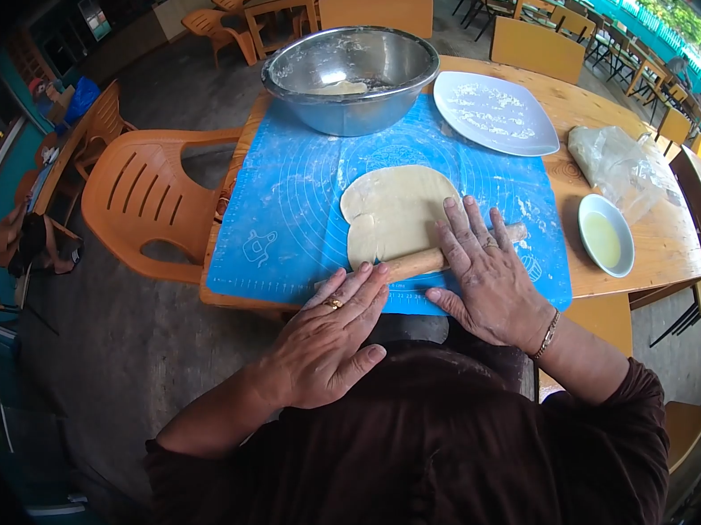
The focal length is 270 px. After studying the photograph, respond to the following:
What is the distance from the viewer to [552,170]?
34.6cm

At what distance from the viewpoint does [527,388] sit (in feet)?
1.613

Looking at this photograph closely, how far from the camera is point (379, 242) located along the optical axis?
13.11 inches

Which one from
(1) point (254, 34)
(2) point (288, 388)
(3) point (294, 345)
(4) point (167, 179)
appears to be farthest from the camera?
(1) point (254, 34)

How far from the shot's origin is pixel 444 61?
1.515ft

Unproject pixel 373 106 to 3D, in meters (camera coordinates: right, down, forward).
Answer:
(0.029, -0.204, 0.315)

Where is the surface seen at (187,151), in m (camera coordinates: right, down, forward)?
(-0.983, -0.653, 1.329)

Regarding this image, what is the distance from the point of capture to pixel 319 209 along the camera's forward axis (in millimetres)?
357

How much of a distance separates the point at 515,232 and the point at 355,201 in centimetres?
21.1

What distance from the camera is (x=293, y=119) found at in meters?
0.427

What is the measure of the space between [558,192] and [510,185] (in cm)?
9.2

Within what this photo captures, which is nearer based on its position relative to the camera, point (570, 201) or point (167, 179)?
point (570, 201)

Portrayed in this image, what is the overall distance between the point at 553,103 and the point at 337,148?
50.4 cm

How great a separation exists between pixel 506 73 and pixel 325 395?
709 millimetres

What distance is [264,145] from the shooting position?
0.408 metres

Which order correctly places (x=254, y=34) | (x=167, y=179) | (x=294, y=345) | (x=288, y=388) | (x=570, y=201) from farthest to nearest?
(x=254, y=34), (x=167, y=179), (x=570, y=201), (x=294, y=345), (x=288, y=388)

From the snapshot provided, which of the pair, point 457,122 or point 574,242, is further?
point 457,122

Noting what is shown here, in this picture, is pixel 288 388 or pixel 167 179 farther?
pixel 167 179

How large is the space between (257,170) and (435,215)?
272 mm

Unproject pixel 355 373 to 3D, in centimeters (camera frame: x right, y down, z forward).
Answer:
(0.3, 9.5, 22.3)

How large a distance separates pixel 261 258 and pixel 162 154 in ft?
2.529

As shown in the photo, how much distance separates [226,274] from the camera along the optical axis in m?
0.338

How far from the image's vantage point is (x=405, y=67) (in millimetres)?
353
